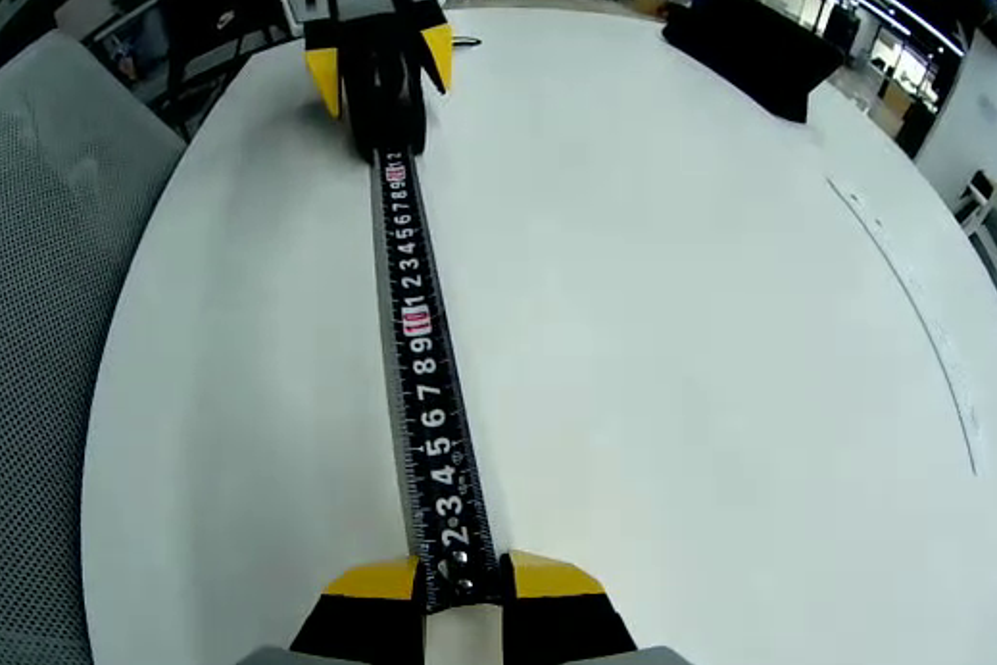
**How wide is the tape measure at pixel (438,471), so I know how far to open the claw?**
My estimate is 0.026m.

